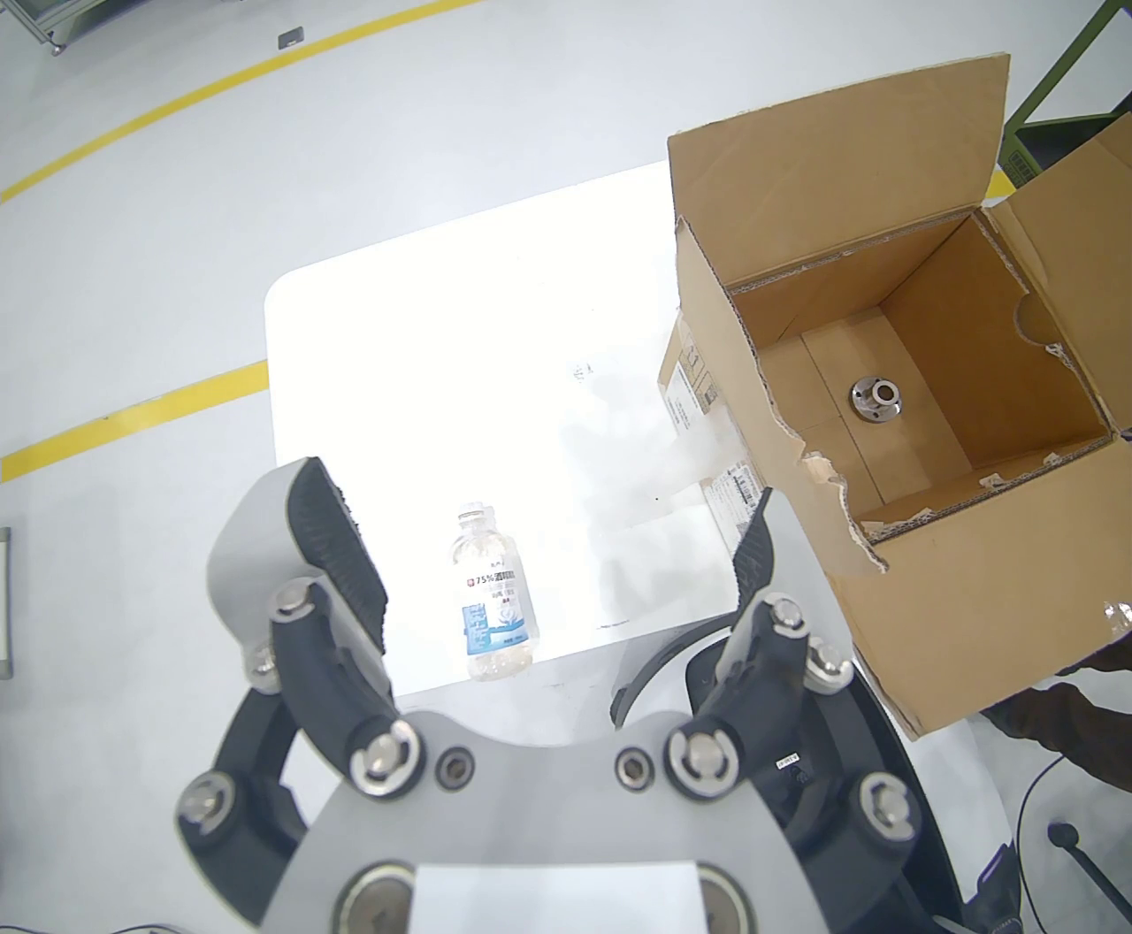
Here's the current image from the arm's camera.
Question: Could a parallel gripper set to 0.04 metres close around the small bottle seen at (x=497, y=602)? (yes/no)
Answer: no

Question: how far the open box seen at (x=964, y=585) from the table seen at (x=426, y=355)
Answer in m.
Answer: 0.520 metres

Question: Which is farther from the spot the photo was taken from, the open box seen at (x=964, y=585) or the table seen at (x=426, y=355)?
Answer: the table

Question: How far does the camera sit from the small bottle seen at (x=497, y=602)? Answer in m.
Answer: 0.423 metres

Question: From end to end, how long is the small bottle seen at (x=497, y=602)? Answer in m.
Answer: 0.178 metres

